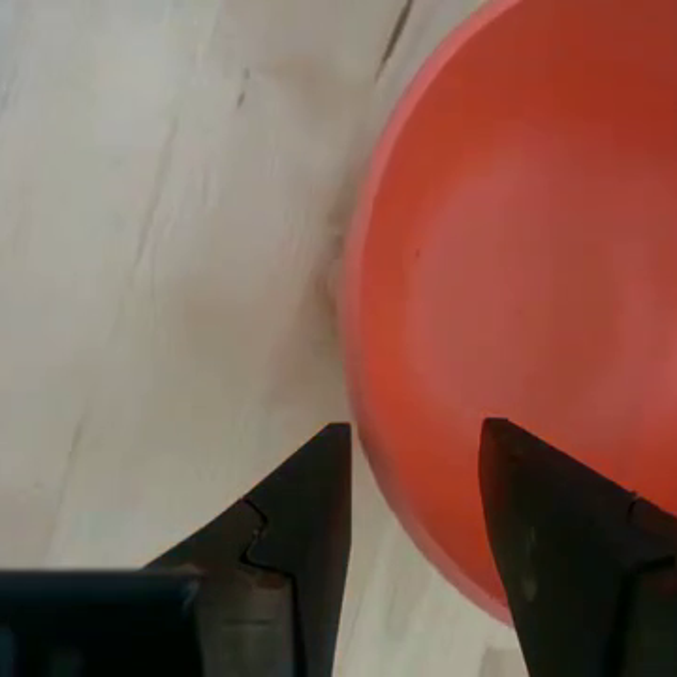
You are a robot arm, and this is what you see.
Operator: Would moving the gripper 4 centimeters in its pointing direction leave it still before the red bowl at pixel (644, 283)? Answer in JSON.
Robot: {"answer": true}
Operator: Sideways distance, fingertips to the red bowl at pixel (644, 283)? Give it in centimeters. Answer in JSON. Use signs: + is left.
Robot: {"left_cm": -8.4}
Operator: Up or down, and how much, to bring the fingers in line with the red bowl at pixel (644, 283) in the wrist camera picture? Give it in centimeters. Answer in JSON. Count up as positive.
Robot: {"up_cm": 0.8}
